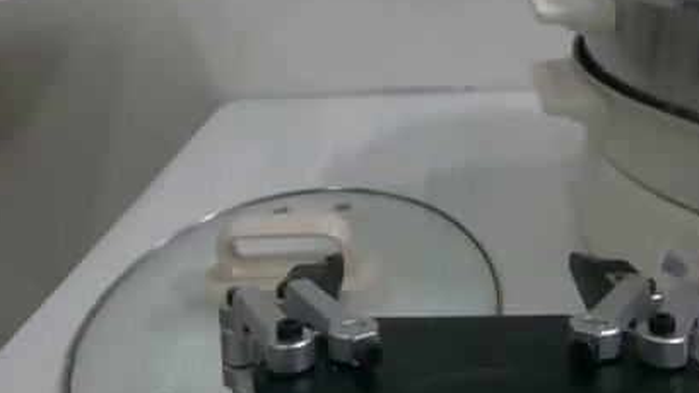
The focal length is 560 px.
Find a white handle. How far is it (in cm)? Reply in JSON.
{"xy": [569, 5], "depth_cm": 33.2}
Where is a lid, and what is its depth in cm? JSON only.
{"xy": [144, 371], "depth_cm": 34.5}
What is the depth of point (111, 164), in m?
0.795
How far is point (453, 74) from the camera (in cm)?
71.9
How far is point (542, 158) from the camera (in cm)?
56.1
